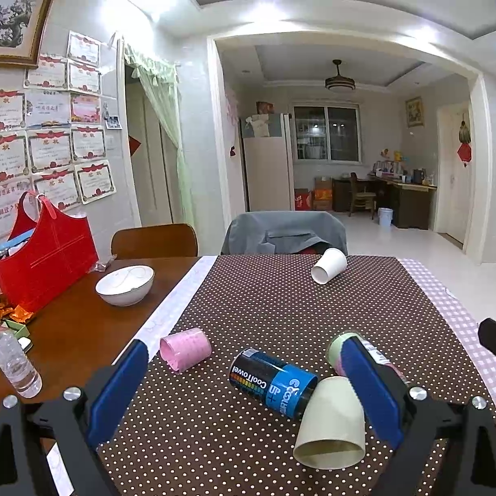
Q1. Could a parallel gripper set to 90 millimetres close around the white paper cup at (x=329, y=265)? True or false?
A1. True.

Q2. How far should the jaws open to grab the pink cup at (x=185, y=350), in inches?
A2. Roughly 2.4 inches.

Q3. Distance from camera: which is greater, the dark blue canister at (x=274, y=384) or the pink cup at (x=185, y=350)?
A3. The pink cup.

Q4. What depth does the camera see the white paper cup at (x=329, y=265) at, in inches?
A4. Roughly 24.0 inches.

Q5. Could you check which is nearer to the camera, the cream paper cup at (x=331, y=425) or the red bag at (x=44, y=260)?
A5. The cream paper cup.

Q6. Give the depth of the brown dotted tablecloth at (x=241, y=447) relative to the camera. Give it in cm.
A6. Roughly 26.0 centimetres.

